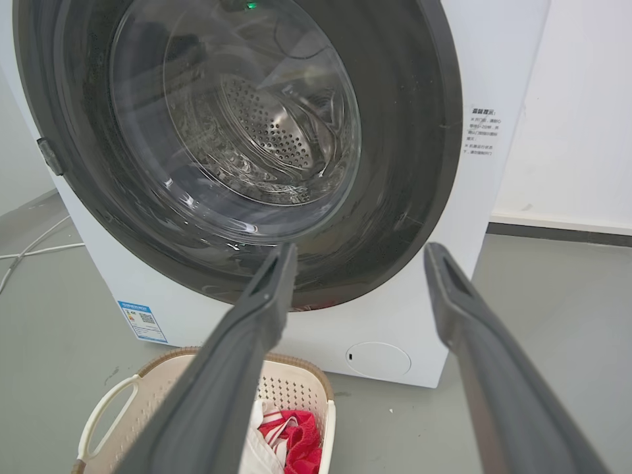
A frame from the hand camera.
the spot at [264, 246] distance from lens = 46.0 centimeters.
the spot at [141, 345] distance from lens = 76.2 centimeters.
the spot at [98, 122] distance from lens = 42.3 centimeters.
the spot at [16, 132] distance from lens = 110.6 centimeters.
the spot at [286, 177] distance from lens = 46.3 centimeters.
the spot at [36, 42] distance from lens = 37.0 centimeters.
